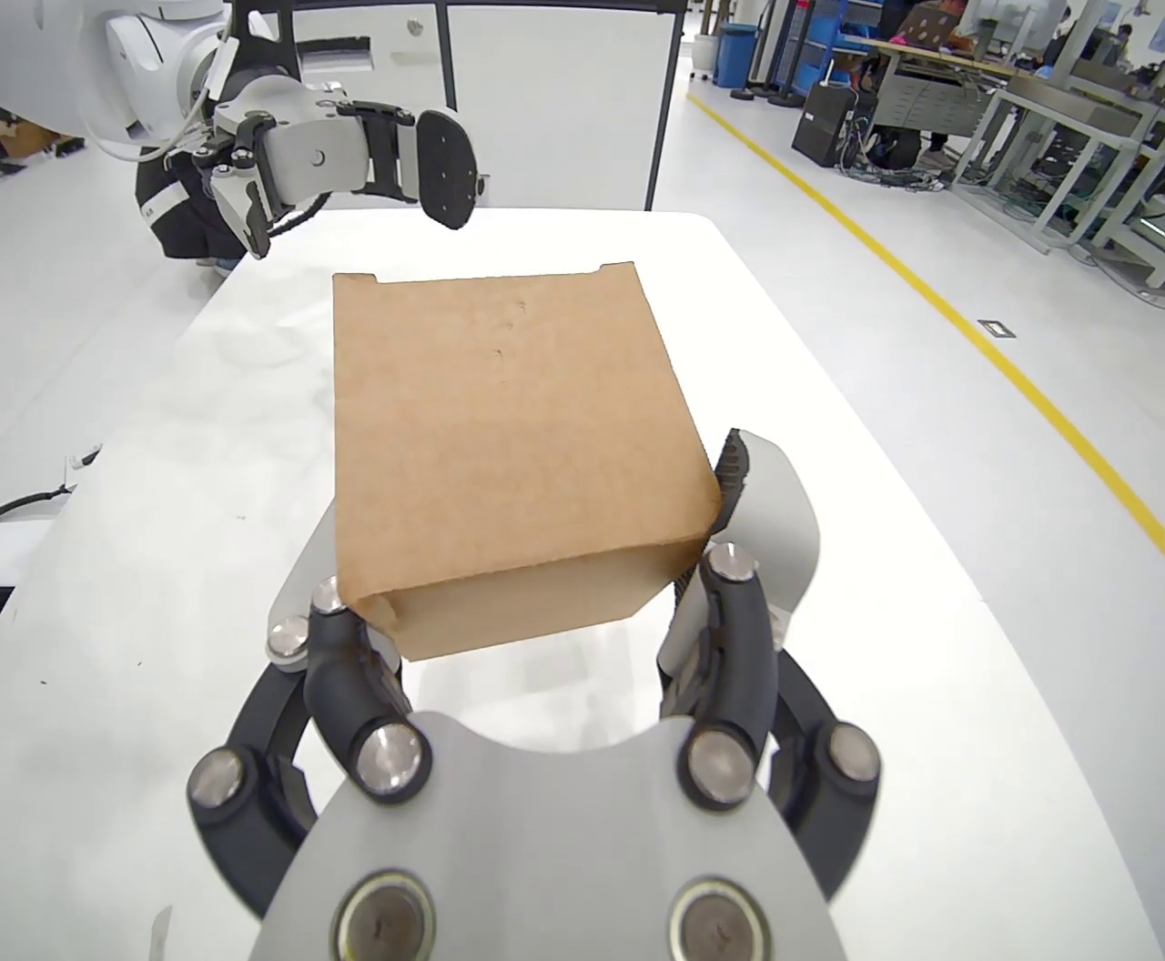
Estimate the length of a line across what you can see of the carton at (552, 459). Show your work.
True span ≈ 7.7 cm
Edge pixels: (335, 468), (705, 454)
Apparent span = sqrt((705 - 335)^2 + (468 - 454)^2) = 370 px
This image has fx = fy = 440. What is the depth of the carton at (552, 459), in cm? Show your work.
Depth = focal length * true span / apparent span = 440 * 7.7 / 370 = 9.2 cm
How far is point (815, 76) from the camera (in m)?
3.606
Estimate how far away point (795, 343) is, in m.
0.418
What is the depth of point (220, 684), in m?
0.218
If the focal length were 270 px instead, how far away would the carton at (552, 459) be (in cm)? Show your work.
Depth = focal length * true span / apparent span = 270 * 7.7 / 370 = 5.6 cm
